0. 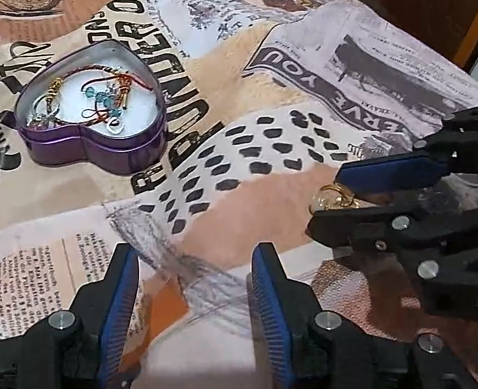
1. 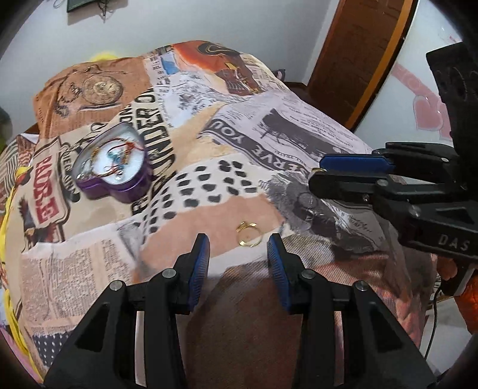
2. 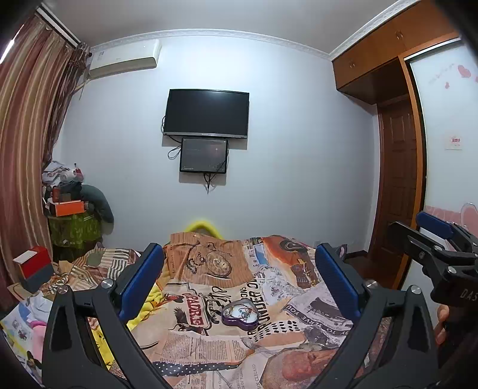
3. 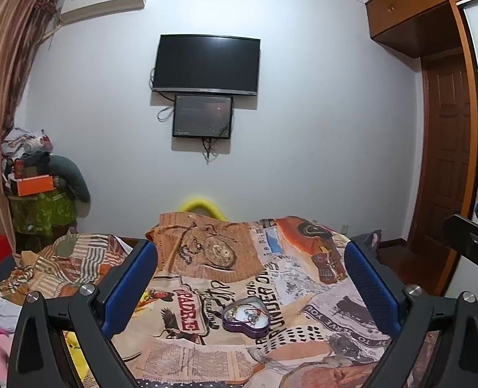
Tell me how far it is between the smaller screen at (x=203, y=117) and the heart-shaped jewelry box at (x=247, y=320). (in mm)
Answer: about 1298 millimetres
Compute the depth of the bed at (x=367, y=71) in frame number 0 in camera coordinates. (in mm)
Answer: about 286 millimetres
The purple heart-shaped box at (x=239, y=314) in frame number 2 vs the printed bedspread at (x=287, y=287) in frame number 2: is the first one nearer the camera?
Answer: yep
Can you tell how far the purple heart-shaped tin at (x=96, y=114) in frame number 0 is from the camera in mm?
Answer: about 210 millimetres
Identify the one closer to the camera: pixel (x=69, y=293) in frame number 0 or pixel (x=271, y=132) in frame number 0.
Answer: pixel (x=69, y=293) in frame number 0
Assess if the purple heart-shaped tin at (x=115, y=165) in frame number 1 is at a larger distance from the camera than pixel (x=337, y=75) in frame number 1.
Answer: nope
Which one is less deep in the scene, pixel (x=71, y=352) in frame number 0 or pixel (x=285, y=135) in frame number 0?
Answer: pixel (x=71, y=352) in frame number 0
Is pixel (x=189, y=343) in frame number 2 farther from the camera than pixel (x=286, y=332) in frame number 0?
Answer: yep
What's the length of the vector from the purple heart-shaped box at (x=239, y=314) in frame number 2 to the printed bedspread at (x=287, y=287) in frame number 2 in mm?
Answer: about 229 millimetres
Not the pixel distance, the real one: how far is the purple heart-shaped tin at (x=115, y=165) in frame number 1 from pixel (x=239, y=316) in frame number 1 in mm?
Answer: about 191 millimetres
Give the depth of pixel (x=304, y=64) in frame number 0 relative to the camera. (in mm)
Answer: about 250 millimetres
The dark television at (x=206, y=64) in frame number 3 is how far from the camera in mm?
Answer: about 1350 millimetres
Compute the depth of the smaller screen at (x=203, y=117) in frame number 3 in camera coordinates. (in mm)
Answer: about 1434 millimetres
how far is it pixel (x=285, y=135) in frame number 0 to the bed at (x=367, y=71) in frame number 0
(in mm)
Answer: about 147 millimetres
